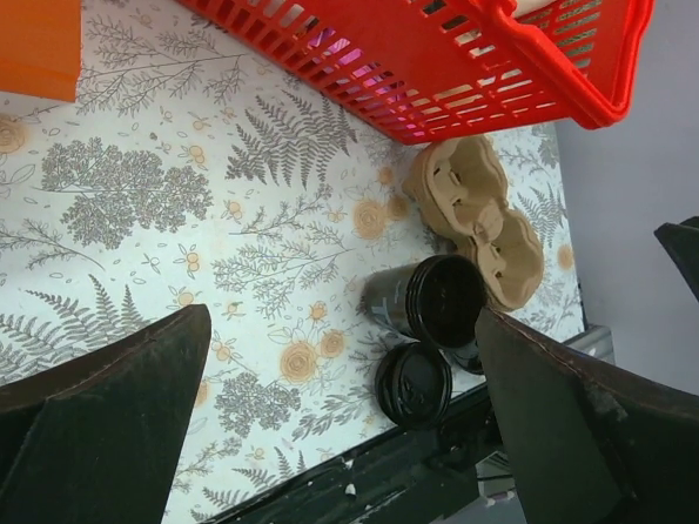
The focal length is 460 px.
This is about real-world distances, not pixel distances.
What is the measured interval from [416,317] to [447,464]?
0.253 m

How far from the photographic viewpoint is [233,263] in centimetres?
42.8

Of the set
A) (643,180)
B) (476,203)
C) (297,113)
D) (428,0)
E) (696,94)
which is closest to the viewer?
(428,0)

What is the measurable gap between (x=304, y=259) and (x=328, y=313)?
2.43 inches

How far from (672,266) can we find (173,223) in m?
0.664

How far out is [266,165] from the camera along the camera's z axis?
0.449 m

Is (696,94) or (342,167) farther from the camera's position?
(696,94)

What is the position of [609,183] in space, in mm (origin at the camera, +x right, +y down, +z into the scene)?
(393, -118, 694)

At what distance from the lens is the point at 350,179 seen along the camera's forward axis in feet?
1.640

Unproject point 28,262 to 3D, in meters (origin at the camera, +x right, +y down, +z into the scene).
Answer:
(-0.242, 0.000, 0.343)

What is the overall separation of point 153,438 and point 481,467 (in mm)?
572

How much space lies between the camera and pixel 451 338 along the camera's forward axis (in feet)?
1.399

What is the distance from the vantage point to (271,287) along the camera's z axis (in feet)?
1.468

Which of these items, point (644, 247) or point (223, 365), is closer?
point (223, 365)

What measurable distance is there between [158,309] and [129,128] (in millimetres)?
154

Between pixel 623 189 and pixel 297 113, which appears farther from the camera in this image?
pixel 623 189

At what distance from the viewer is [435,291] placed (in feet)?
1.475

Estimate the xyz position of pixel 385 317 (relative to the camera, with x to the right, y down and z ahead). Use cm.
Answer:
(3.6, 5.5, 45.5)

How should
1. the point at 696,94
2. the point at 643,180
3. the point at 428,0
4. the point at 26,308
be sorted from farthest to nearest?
the point at 643,180, the point at 696,94, the point at 26,308, the point at 428,0

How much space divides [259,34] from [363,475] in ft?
1.493

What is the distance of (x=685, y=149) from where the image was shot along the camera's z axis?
1.984ft

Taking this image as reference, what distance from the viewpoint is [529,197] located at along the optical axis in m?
0.662

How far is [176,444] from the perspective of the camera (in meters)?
0.123
